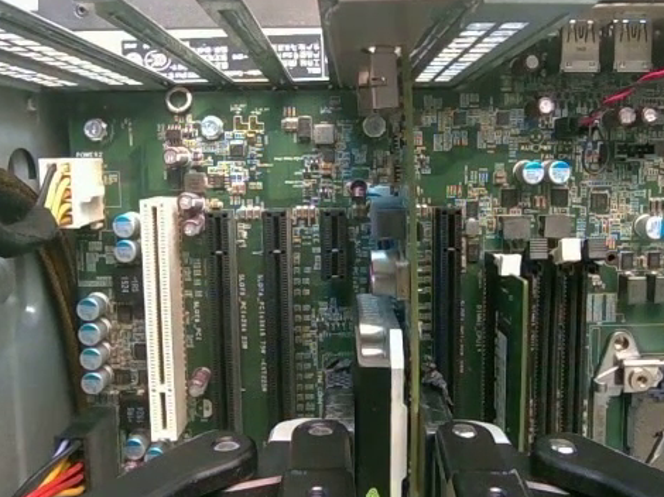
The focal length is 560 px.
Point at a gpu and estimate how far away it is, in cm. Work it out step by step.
Location: (382, 391)
Endpoints: (355, 416), (407, 416)
Size in the image = 407 - 355 = 52 px
True size ~ 1.2 cm
Depth = focal length * true size / size in the image = 560 * 1.2 / 52 = 12.9 cm
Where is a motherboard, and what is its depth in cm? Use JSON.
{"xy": [286, 160], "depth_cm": 20.2}
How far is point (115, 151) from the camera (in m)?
0.20
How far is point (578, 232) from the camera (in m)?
0.21
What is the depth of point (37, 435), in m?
0.19
